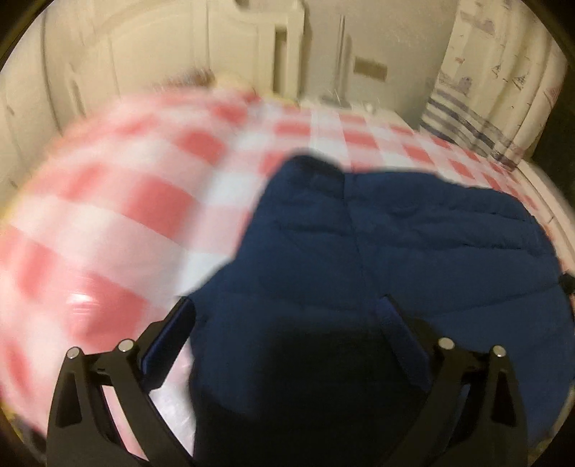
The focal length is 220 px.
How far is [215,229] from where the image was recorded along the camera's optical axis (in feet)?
0.640

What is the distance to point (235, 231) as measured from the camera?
0.634ft

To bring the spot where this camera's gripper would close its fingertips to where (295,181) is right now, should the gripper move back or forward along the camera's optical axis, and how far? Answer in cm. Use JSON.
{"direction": "forward", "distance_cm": 4.3}

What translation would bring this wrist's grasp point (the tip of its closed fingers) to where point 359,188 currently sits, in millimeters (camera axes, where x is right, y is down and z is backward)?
(63, -76, -49)

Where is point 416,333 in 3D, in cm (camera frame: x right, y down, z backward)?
(5.1, 3.8, -7.0)

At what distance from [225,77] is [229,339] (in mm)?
1078

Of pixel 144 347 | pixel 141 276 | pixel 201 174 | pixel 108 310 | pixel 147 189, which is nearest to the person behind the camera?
pixel 144 347

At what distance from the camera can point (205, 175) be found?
0.771ft

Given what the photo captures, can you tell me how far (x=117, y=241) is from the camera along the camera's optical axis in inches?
5.78

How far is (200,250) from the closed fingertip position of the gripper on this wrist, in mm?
91

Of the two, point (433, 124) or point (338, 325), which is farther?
point (433, 124)

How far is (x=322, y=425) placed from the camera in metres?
0.064

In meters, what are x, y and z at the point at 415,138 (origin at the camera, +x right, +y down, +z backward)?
(0.270, -0.204, -0.370)

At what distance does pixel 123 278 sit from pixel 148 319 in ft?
0.132

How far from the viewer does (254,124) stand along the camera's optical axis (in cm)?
33.8

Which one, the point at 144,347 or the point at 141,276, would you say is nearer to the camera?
the point at 144,347

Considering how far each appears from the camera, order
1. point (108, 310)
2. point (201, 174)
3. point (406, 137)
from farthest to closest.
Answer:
1. point (406, 137)
2. point (201, 174)
3. point (108, 310)

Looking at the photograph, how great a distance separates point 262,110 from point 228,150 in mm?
160

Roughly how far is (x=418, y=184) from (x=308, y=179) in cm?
10.2

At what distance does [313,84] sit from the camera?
894 millimetres

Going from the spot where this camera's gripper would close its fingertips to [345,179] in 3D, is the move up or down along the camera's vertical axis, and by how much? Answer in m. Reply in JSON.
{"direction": "up", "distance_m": 0.086}

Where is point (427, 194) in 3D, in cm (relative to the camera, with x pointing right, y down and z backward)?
(12.8, -3.8, -16.9)

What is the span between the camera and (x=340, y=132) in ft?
1.113

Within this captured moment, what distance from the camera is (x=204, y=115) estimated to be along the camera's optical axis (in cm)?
28.9

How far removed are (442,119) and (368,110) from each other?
0.342 metres

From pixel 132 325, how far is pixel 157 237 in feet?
0.267

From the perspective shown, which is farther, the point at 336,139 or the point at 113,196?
the point at 336,139
